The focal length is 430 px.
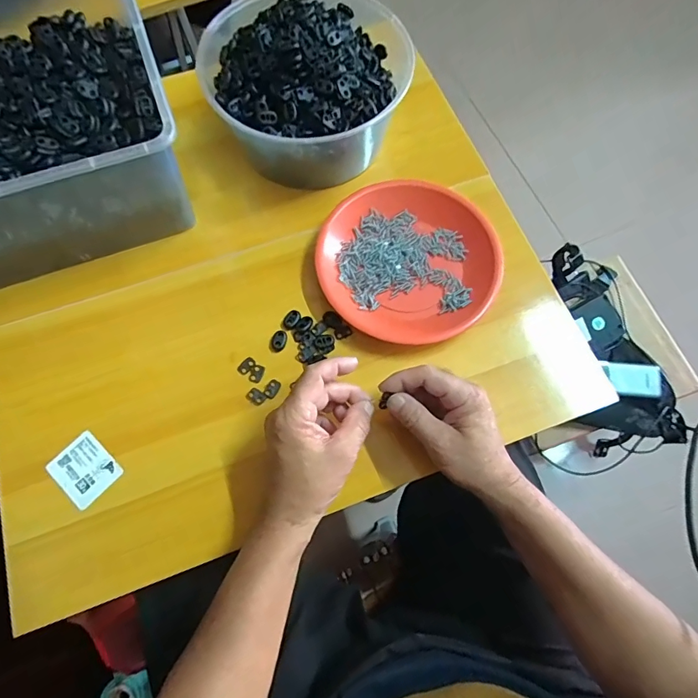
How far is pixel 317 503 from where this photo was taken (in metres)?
0.333

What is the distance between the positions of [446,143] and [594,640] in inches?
21.63

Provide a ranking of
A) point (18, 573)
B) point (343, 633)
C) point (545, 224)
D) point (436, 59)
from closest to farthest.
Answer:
1. point (18, 573)
2. point (343, 633)
3. point (545, 224)
4. point (436, 59)

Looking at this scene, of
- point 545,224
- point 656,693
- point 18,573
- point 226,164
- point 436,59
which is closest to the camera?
point 656,693

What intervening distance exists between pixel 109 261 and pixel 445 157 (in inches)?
17.50

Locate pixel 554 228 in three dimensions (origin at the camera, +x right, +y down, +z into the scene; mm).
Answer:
(550, -323, 1161)

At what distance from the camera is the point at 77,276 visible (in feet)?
1.691

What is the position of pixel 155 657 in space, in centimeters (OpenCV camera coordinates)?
(-19.4, 31.0, 43.5)

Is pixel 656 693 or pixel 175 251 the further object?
pixel 175 251

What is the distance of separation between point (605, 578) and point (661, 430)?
0.475 m

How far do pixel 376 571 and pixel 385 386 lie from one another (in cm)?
30.4

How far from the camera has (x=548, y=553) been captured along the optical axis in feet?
1.140

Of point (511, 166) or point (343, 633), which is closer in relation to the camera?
point (343, 633)

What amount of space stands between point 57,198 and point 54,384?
206 millimetres

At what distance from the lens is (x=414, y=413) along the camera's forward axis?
0.373 m

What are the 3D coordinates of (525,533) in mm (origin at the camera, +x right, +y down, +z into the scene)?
(145, 151, 354)

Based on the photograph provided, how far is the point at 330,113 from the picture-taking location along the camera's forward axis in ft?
1.478

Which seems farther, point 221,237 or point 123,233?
point 221,237

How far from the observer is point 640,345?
763 millimetres

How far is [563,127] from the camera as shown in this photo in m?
1.231

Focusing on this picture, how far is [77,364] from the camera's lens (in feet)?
1.684

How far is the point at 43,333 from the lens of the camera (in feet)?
1.610

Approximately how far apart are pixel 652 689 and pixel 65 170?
596mm
